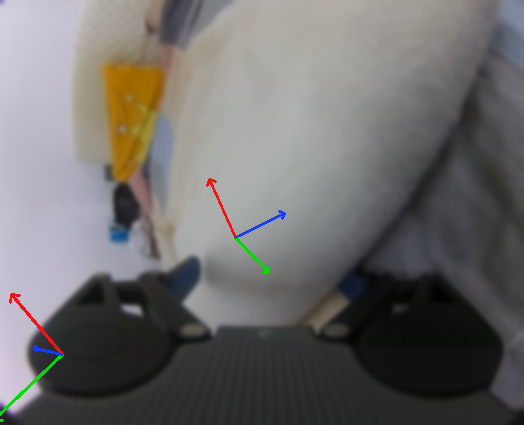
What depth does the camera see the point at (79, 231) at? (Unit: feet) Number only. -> 4.2
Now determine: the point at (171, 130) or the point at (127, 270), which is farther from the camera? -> point at (127, 270)
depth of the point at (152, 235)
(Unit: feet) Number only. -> 4.2
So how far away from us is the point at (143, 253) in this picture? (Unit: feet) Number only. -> 4.4
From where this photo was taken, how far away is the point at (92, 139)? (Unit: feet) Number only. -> 3.4
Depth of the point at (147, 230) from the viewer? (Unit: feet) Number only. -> 4.2
